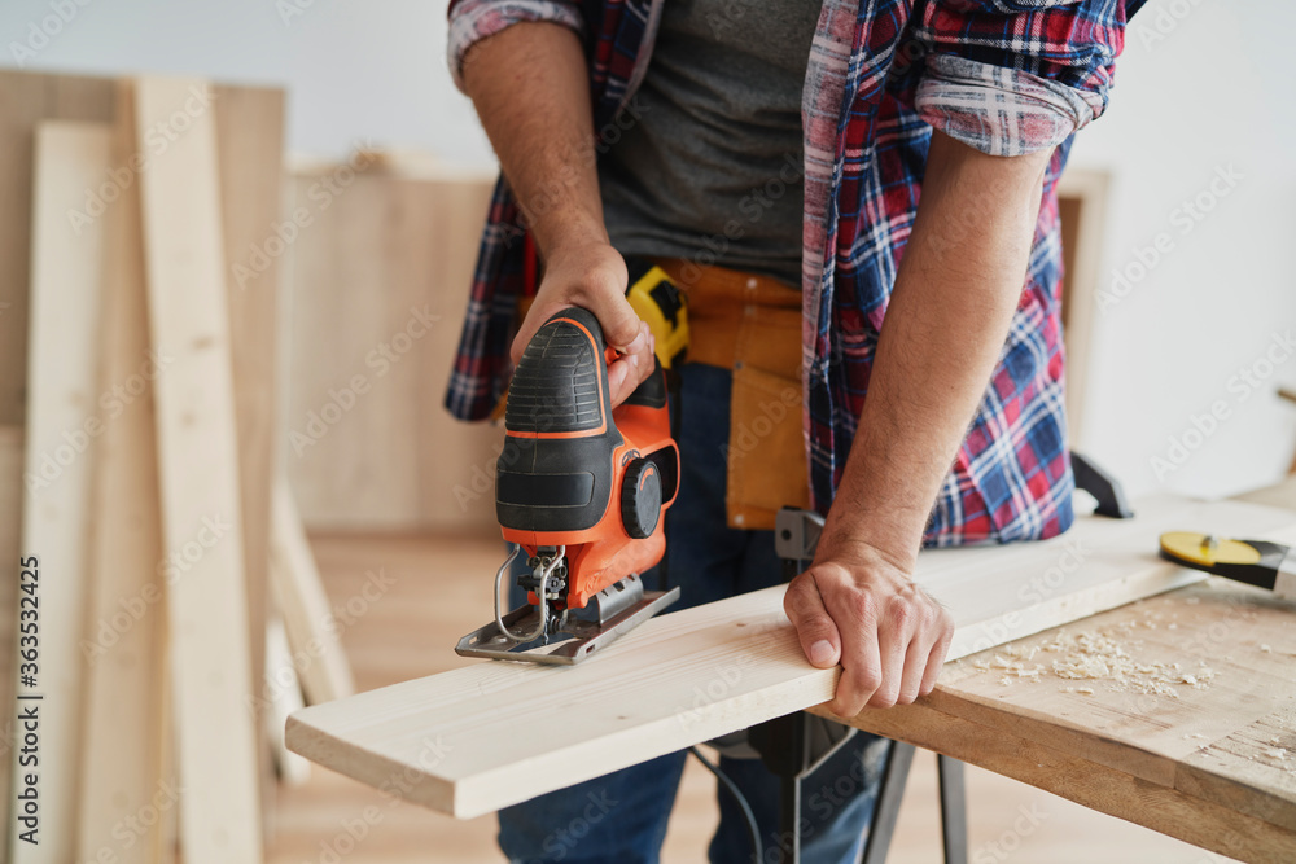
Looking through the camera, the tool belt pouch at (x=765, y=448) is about 0.929 meters away.
